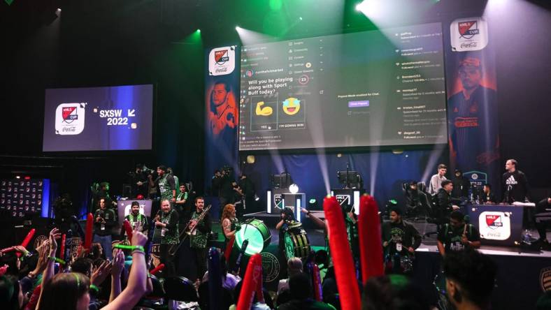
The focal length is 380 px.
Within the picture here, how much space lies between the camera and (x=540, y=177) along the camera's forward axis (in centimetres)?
947

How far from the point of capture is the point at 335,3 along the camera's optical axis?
36.2 feet

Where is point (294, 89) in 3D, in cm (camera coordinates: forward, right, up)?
(1080, 53, 189)

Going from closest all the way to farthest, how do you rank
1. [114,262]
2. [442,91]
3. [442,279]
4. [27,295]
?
[114,262]
[27,295]
[442,279]
[442,91]

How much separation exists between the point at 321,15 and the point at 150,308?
10.1 m

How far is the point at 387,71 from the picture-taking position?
10.0 m

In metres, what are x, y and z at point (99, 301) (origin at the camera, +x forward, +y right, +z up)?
(3.31, -1.54, -1.28)

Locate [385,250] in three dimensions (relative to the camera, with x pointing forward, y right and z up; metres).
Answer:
(5.46, 1.59, -1.38)

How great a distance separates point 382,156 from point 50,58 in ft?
35.6

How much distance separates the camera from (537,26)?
9719mm

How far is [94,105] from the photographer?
11234mm

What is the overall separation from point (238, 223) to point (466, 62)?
23.9 feet

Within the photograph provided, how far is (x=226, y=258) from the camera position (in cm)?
345

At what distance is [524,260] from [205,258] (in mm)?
4915

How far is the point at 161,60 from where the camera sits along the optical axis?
12.7 meters

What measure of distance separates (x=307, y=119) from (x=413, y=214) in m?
3.84

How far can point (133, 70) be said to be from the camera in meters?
12.6

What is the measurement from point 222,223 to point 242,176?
4.52 m

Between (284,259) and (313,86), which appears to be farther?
(313,86)

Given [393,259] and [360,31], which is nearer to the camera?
[393,259]

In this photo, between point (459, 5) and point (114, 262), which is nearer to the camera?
point (114, 262)

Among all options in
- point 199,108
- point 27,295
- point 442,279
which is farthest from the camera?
point 199,108

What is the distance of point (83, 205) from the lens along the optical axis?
12.1 metres
